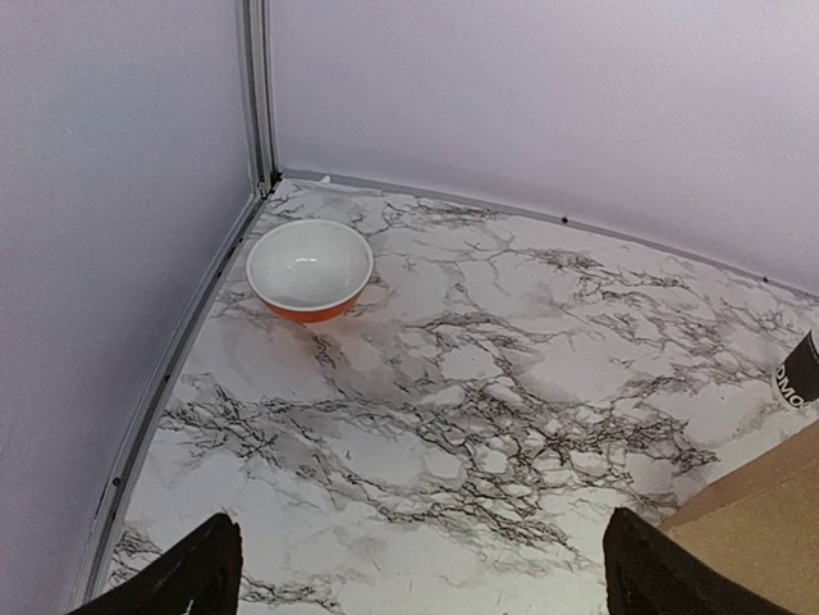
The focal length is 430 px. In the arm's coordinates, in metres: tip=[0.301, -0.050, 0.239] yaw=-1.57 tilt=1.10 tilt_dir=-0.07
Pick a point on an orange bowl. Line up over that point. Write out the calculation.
Orange bowl: pixel (309, 269)
Spot straight below the gripper: (380, 583)
Error right in the image ≈ -0.082 m
Error up in the image ≈ 0.282 m
Image right, in the arm's axes = (cos(yaw), sin(yaw)) = (cos(-1.57), sin(-1.57)) = (0.001, -1.000)
Image up, in the arm's axes = (-sin(yaw), cos(yaw)) = (1.000, 0.001)
Move = error right × image right + error up × image up = -0.082 × (0.001, -1.000) + 0.282 × (1.000, 0.001) = (0.282, 0.082) m
Target = tip + move = (0.301, -0.050) + (0.282, 0.082) = (0.583, 0.032) m
Length of the move = √(0.282² + 0.082²) = 0.294 m
Already lined up (within 0.02 m)? 0.294 ≥ 0.02, so no
